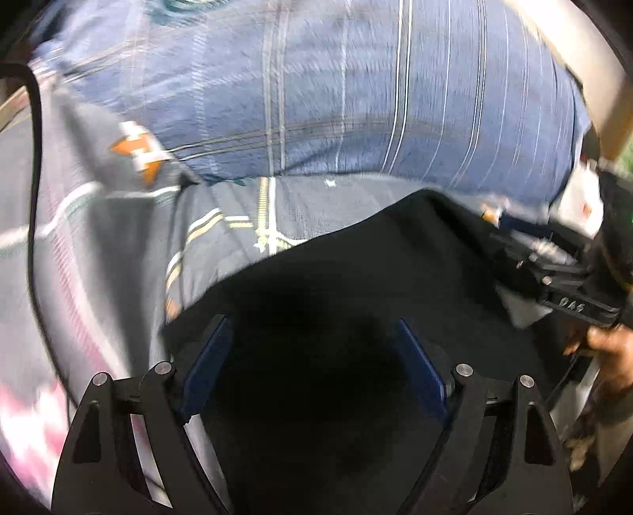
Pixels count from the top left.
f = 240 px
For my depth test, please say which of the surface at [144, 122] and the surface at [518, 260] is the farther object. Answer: surface at [144, 122]
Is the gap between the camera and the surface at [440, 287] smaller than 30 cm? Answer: yes
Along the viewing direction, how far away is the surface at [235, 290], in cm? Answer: 16.1
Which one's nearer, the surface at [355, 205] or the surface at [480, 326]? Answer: surface at [480, 326]
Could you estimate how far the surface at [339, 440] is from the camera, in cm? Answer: 11.4
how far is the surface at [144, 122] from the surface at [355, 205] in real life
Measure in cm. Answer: 25.7
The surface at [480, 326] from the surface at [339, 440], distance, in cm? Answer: 14.6
